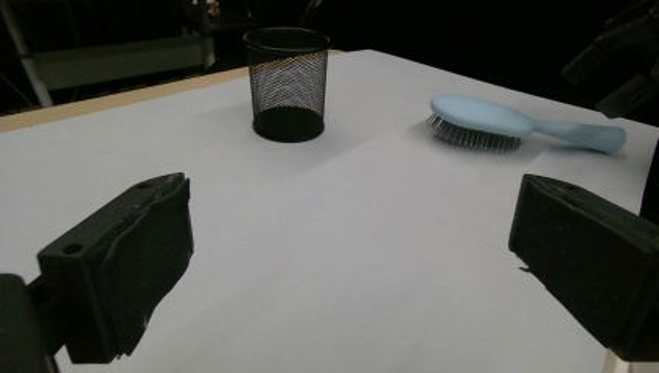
Q1. Which is nearer to us in this shot, the spot at (373, 271) or the spot at (404, 224)?
A1. the spot at (373, 271)

Q2. Which is nearer to us in this shot, the spot at (375, 316) or the spot at (149, 72)?
A2. the spot at (375, 316)

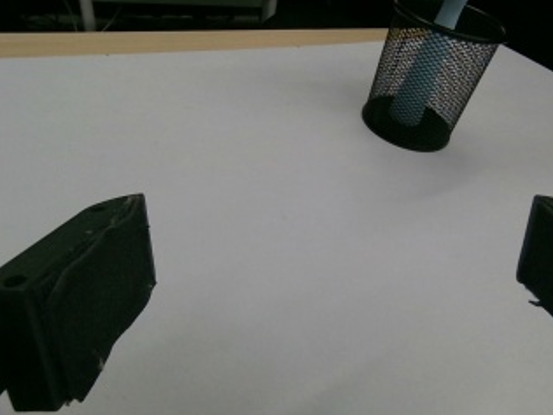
Q3. Which is nearer to us in this shot, the spot at (195, 267) or the spot at (88, 226)?
A3. the spot at (88, 226)

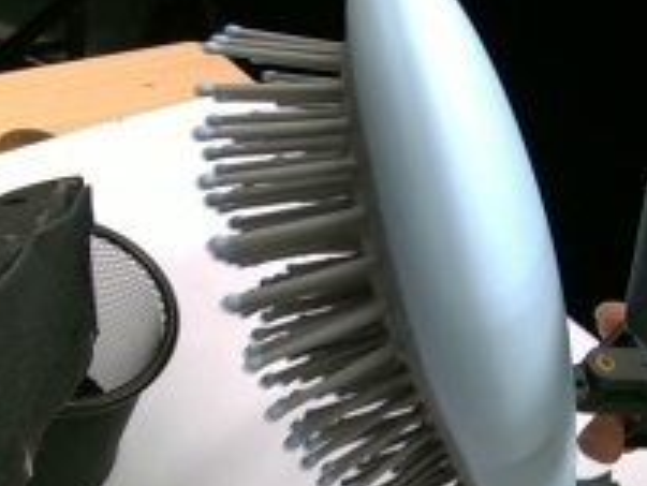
Q4. Which is nearer to us in this shot, the spot at (204, 448) or the spot at (336, 304)?
A4. the spot at (336, 304)

